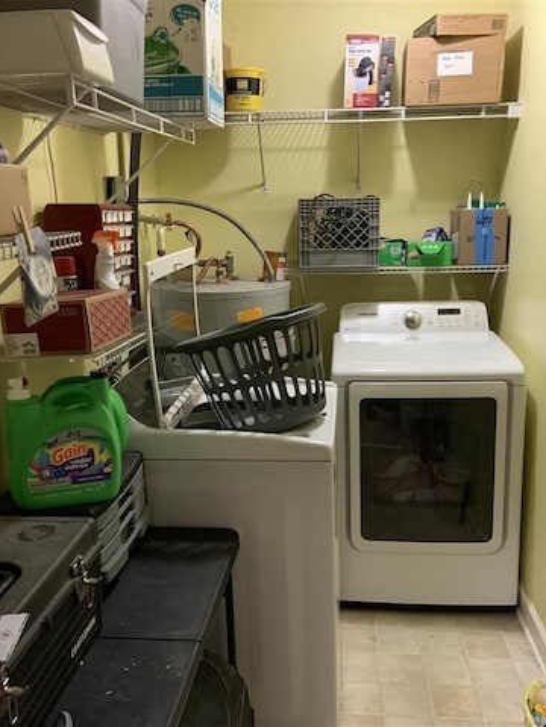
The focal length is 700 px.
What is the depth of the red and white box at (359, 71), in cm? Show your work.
Opposite edges: (363, 34), (360, 108)
True span: about 28.8 cm
Apparent span = sqrt((363 - 360)^2 + (108 - 34)^2) = 74 px
Distance from the camera = focal length * true span / apparent span = 700 * 28.8 / 74 = 272.4 cm
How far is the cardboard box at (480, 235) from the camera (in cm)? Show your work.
Opposite edges: (480, 207), (480, 266)
True span: about 23.4 cm
Apparent span = 266 - 207 = 59 px
Distance from the camera = focal length * true span / apparent span = 700 * 23.4 / 59 = 277.6 cm
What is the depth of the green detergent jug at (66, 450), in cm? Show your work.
Opposite edges: (65, 378), (65, 507)
True span: about 26.2 cm
Apparent span = 507 - 378 = 129 px
Distance from the camera = focal length * true span / apparent span = 700 * 26.2 / 129 = 142.2 cm
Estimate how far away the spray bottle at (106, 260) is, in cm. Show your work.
Opposite edges: (104, 230), (107, 289)
True span: about 13.3 cm
Apparent span = sqrt((107 - 104)^2 + (289 - 230)^2) = 59 px
Distance from the camera = focal length * true span / apparent span = 700 * 13.3 / 59 = 157.8 cm
